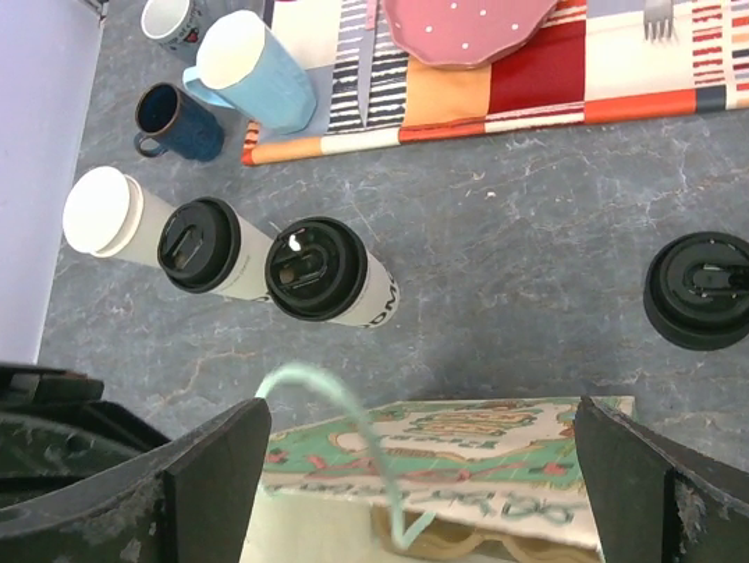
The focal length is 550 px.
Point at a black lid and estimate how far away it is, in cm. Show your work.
Location: (710, 282)
Edge pixels: (707, 233), (707, 350)
Size in the image = 350 − 233 = 117 px
Real size ≈ 9.0 cm
Depth = focal length × real size ÷ size in the image = 550 × 9.0 ÷ 117 = 42.3 cm
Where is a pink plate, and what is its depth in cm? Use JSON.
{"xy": [447, 34], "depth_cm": 56.2}
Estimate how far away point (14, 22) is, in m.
0.744
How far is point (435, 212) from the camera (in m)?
0.545
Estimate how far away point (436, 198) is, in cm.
54.7
